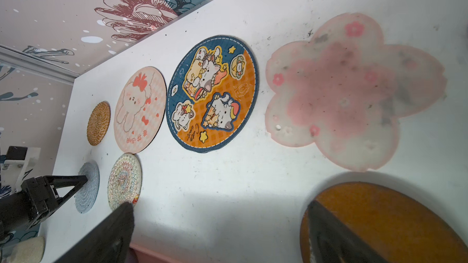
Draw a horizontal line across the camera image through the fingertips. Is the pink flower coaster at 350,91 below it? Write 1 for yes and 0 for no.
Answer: 0
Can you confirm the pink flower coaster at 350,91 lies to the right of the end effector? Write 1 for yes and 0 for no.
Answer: 1
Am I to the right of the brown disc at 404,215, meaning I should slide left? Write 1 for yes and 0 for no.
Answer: 0
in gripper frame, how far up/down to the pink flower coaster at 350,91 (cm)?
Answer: up by 2.4
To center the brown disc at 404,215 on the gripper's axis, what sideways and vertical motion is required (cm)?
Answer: right by 14.3, down by 4.2
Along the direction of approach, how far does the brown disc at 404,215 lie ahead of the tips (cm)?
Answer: 2.7
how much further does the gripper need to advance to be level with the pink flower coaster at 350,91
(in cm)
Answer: 10.7
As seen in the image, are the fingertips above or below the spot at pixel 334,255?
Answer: above
